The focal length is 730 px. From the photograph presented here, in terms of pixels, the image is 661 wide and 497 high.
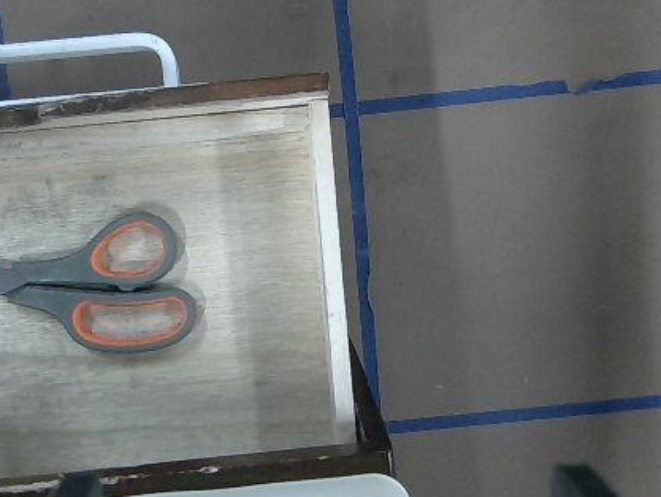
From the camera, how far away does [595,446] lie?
0.58 meters

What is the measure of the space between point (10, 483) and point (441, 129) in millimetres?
356

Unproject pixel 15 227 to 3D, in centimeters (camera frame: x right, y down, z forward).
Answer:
(-18.1, -1.2, 40.7)

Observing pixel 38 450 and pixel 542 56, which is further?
pixel 542 56

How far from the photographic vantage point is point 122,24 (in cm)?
50.1

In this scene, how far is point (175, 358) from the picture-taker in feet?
1.38

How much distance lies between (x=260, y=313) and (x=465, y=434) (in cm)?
23.0

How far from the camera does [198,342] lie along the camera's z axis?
1.379 feet

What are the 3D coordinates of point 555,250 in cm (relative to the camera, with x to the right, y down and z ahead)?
(16.3, 0.1, 55.0)

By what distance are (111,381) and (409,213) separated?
0.792 ft

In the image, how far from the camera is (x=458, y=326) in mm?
555

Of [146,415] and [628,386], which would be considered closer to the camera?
[146,415]

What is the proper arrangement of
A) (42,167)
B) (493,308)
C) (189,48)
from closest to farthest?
(42,167), (189,48), (493,308)

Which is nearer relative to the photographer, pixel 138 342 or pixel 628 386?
pixel 138 342

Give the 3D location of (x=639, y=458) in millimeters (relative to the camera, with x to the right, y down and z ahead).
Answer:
(233, 158, 583)

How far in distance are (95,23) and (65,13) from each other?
22 mm

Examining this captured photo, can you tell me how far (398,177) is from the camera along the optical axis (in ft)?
1.75

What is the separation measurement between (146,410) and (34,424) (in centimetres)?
6.7

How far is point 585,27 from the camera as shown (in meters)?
0.52

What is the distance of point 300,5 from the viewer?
0.51 meters

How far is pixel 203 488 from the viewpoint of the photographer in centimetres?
34.1

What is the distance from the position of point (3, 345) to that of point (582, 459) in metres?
0.43

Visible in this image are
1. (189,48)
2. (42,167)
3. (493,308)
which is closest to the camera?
(42,167)
